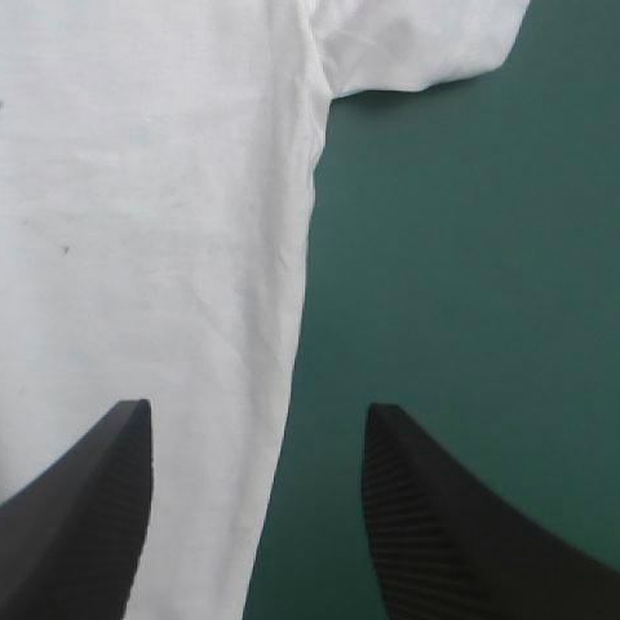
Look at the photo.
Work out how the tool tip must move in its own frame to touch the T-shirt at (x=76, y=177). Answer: 64 mm to the left, 27 mm up, 122 mm forward.
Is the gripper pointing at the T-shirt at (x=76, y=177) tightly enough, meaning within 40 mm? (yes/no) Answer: No.
